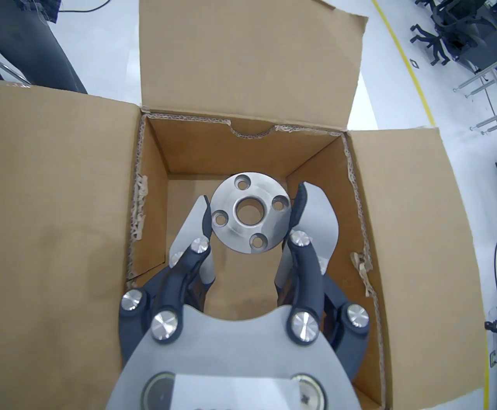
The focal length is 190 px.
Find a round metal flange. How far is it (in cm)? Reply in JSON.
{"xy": [259, 188], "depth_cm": 12.4}
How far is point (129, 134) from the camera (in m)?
0.16
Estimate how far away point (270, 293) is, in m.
0.31
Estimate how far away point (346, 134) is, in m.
0.22
